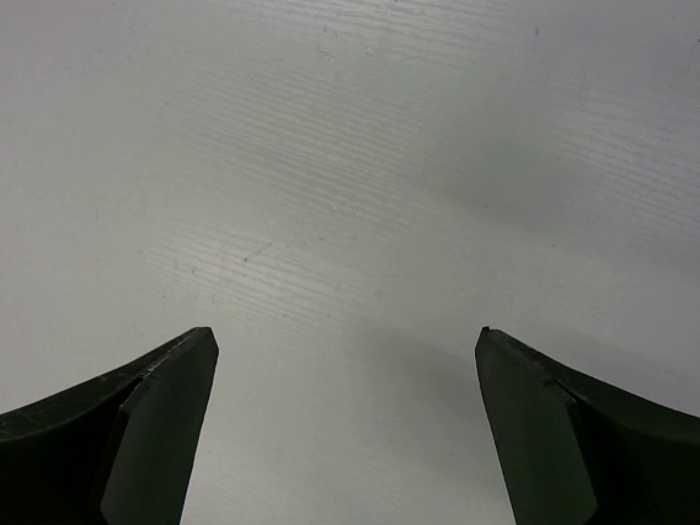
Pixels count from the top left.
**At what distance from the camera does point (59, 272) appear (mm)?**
307 millimetres

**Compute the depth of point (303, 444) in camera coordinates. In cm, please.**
27.9 centimetres

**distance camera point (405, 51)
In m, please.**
0.209 metres

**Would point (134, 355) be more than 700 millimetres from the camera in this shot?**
no

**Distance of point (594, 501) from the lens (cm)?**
7.6 centimetres

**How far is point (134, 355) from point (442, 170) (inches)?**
8.8 inches

